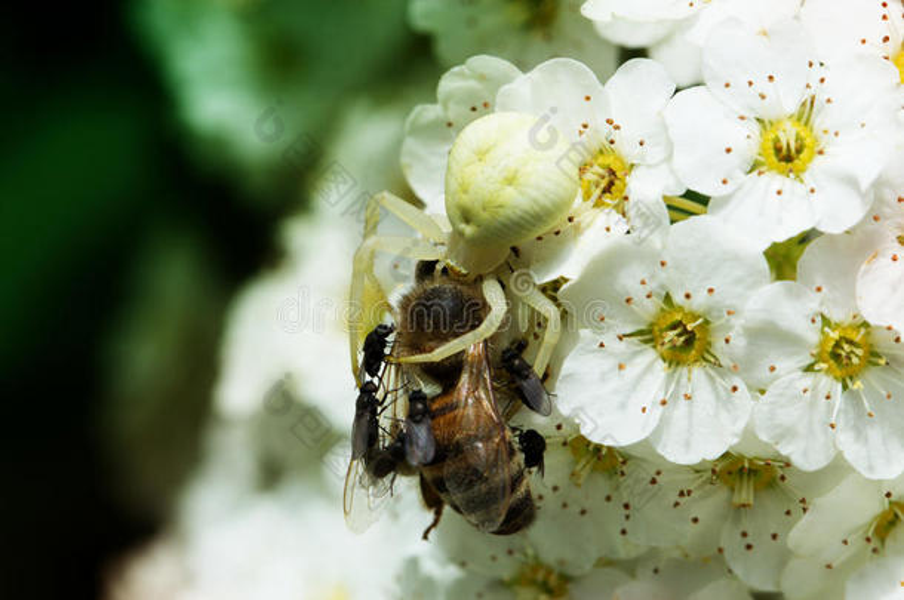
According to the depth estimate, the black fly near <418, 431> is 0.076 m from the camera.
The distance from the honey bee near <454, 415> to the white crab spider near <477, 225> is 0.009 m.
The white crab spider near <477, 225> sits 0.078 m from the camera.
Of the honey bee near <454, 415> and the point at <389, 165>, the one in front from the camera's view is the honey bee near <454, 415>.
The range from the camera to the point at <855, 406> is 0.078 m.
